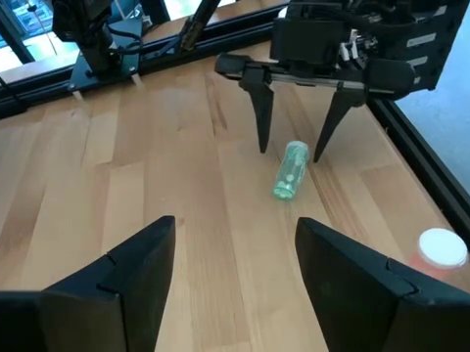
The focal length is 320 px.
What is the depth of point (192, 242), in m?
0.322
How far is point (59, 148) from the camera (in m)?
0.472
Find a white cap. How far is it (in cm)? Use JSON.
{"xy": [444, 252], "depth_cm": 20.3}
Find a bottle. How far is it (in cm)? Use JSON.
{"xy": [291, 171], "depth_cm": 32.6}
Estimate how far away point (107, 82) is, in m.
0.523
